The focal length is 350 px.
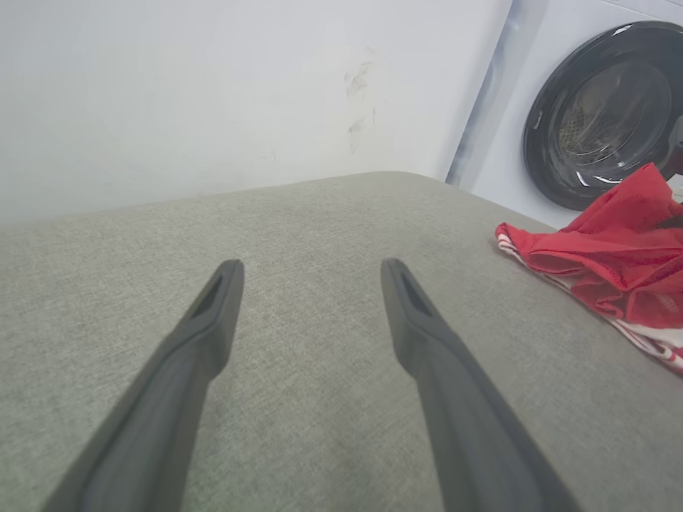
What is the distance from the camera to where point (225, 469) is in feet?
0.411

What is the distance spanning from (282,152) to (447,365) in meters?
0.602

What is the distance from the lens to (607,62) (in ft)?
2.740

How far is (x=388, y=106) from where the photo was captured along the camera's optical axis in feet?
2.544

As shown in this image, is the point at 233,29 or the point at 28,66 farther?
the point at 233,29

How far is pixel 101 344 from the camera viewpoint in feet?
0.518

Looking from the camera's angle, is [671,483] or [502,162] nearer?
[671,483]

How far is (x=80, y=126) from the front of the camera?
0.388 m

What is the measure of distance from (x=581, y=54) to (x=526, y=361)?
3.146 feet

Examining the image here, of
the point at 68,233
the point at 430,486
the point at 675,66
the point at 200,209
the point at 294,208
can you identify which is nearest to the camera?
the point at 430,486

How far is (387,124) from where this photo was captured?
801 millimetres

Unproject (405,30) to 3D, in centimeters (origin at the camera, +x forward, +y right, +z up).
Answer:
(70.2, 13.4, 46.8)

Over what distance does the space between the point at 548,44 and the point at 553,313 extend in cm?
92.3

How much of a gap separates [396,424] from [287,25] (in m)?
0.573

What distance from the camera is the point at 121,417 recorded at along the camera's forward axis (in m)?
0.058

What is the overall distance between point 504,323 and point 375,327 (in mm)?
97

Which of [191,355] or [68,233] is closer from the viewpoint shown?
[191,355]

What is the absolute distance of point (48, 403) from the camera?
12.9 centimetres

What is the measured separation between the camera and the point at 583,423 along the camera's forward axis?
0.614 feet

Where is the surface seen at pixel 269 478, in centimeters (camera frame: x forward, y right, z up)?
(12.7, -2.6, -8.1)

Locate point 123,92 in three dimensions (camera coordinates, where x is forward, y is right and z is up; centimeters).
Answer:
(40.4, -26.8, 20.2)

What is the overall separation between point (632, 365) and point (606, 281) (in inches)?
2.82

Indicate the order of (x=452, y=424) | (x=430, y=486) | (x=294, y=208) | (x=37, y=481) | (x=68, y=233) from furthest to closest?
1. (x=294, y=208)
2. (x=68, y=233)
3. (x=430, y=486)
4. (x=37, y=481)
5. (x=452, y=424)
